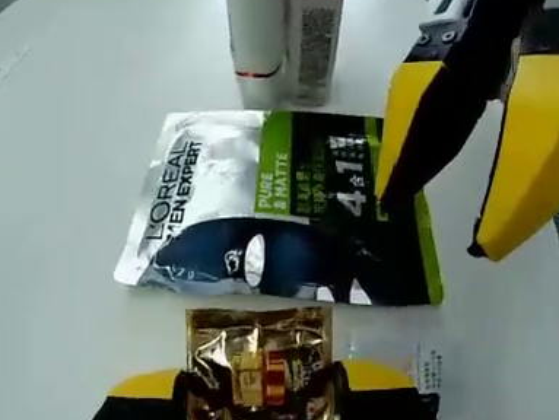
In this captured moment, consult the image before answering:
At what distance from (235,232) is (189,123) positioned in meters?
0.09

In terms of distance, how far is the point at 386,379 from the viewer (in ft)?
0.28

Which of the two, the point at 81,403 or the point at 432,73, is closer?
the point at 432,73

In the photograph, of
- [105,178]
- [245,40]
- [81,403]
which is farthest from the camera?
[105,178]

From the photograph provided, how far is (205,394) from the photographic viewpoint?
0.11m

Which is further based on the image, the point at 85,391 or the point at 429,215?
the point at 429,215

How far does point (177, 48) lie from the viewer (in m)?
0.24

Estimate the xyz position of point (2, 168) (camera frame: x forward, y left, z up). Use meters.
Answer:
(0.175, 0.225, 0.038)

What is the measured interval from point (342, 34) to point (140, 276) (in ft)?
0.88

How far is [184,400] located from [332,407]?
0.06m

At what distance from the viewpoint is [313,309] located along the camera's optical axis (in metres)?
0.13

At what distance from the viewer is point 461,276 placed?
5.58 inches

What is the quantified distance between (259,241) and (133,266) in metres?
0.06

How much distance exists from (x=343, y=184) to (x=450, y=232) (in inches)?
2.65

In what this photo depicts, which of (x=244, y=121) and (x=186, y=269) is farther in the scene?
(x=244, y=121)

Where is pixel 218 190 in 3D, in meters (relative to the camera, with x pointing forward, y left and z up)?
(0.158, 0.032, 0.010)

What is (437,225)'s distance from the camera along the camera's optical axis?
157 mm

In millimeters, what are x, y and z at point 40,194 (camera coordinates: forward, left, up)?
(162, 160, 12)

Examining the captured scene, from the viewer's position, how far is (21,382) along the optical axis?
102 millimetres

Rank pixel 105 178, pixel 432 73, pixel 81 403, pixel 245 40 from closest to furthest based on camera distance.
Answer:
1. pixel 432 73
2. pixel 81 403
3. pixel 245 40
4. pixel 105 178

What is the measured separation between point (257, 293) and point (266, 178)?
0.06 meters

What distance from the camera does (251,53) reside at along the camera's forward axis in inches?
6.03

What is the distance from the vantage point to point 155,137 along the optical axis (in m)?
0.18
